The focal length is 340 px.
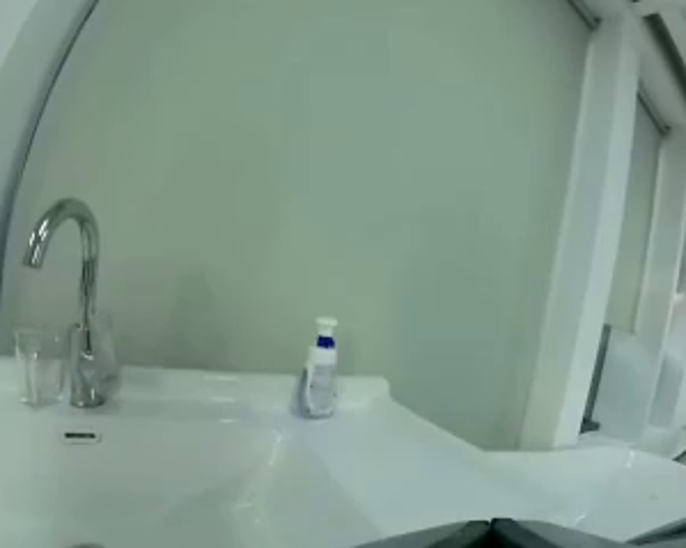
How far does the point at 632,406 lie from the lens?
1.308m

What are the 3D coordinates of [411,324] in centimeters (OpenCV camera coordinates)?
(16.9, 12.5, 87.0)

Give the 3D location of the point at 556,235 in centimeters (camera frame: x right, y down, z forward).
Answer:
(74.1, -17.7, 110.5)

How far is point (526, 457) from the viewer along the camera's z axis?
0.834m

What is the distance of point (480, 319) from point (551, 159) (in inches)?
25.77

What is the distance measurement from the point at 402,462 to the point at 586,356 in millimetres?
995

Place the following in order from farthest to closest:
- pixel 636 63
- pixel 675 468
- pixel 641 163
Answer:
pixel 641 163
pixel 636 63
pixel 675 468

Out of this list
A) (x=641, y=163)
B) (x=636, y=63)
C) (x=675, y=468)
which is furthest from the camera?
(x=641, y=163)

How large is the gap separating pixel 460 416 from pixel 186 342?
0.751m

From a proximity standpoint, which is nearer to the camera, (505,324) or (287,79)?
(287,79)

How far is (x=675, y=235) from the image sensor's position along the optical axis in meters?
1.321

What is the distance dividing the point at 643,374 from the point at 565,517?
1754 millimetres

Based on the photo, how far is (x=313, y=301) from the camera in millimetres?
771

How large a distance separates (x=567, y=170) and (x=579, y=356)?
712mm

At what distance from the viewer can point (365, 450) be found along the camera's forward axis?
0.403 m

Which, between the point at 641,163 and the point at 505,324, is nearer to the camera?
the point at 505,324

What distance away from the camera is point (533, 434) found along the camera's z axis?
1015 mm

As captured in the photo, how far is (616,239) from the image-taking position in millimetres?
1035

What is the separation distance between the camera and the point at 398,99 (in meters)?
0.842

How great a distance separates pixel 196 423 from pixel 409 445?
28.8 centimetres

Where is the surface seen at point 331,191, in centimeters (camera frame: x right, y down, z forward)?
(-2.7, -17.5, 78.6)

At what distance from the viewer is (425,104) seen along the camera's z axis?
0.873 m

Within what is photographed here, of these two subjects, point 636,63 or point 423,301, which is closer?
point 423,301
